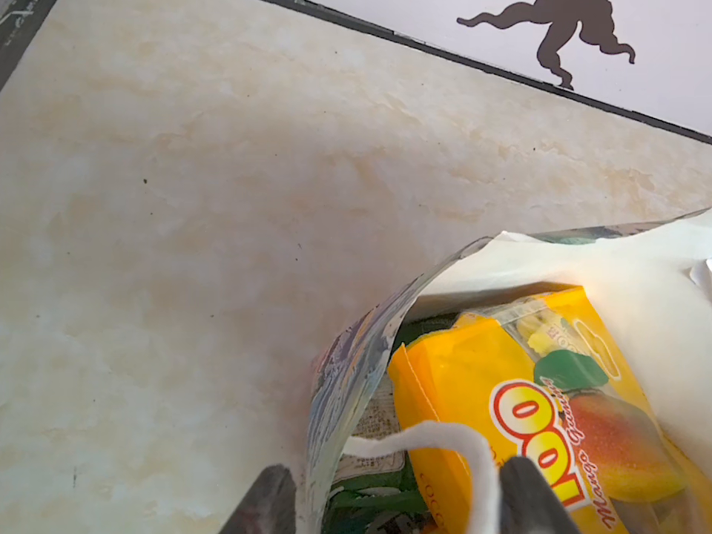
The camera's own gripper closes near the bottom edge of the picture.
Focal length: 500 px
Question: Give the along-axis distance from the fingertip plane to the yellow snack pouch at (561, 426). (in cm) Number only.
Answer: 7.9

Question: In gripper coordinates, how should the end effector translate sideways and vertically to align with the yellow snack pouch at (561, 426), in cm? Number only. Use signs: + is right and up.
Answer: (+6.9, -7.3)

